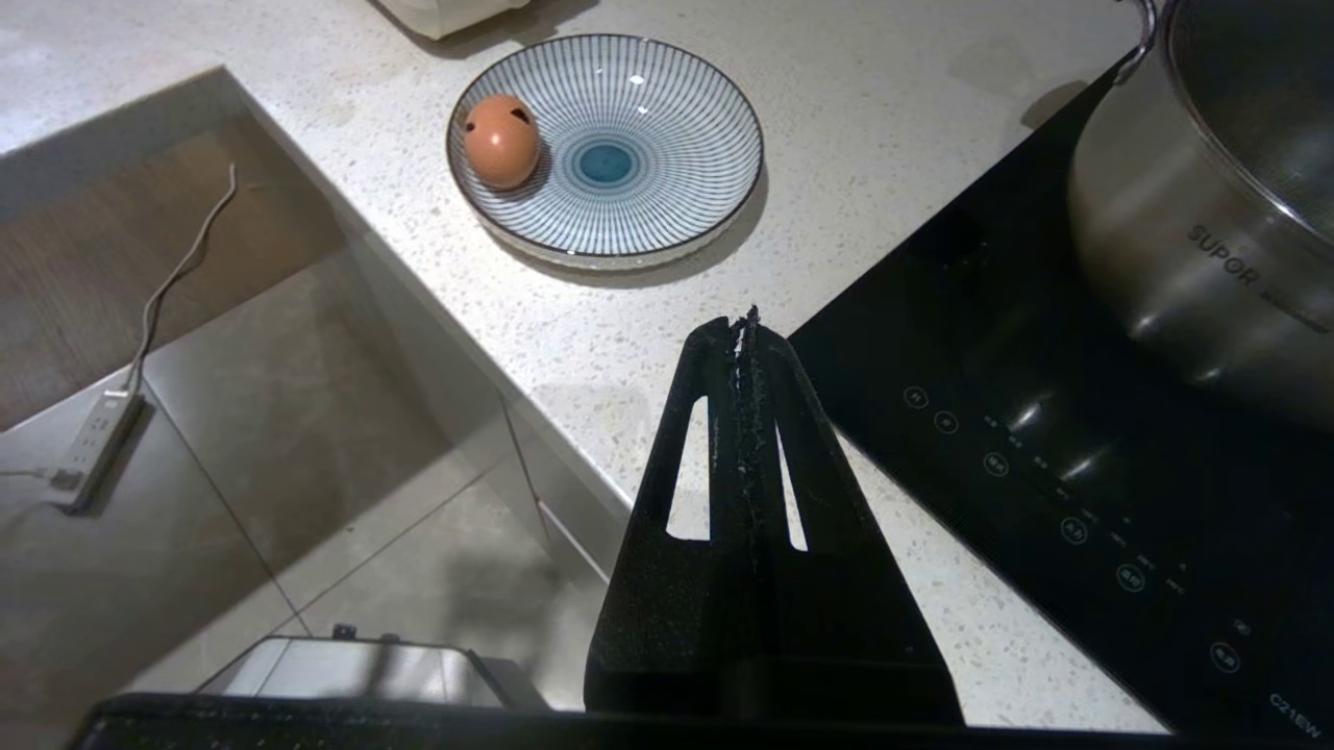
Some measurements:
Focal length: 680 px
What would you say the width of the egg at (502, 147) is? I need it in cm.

Approximately 4.0 cm.

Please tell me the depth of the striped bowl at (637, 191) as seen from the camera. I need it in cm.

The striped bowl at (637, 191) sits about 39.6 cm away.

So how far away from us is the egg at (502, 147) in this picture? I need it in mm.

I'd say 362 mm.

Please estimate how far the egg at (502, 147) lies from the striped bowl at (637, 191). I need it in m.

That's roughly 0.080 m.

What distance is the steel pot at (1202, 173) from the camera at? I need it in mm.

I'd estimate 280 mm.

